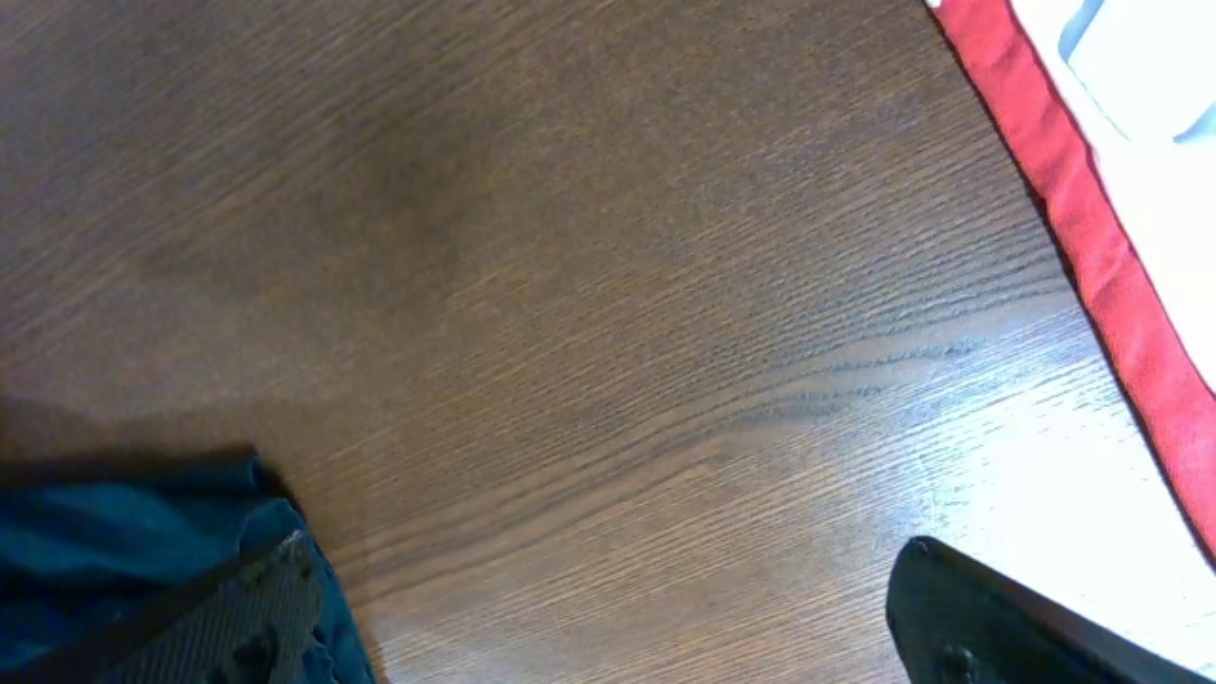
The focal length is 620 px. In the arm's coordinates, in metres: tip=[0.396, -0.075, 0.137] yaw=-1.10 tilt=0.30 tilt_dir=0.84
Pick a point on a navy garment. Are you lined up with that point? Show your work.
Navy garment: at (103, 542)
Going straight down, the gripper lands at: (648, 373)
Error right in the picture ≈ -0.244 m
Error up in the picture ≈ -0.082 m
Picture right, in the arm's axes = (cos(yaw), sin(yaw)) = (cos(-1.10), sin(-1.10)) = (0.454, -0.891)
Picture up, in the arm's axes = (-sin(yaw), cos(yaw)) = (0.891, 0.454)
Move = error right · picture right + error up · picture up = -0.244 · (0.454, -0.891) + (-0.082) · (0.891, 0.454) = (-0.184, 0.180) m
Goal = tip + move = (0.396, -0.075) + (-0.184, 0.180) = (0.212, 0.105) m
Length of the move = √((-0.184)² + 0.180²) = 0.257 m
Lined up (within 0.02 m)? 0.257 ≥ 0.02, so no
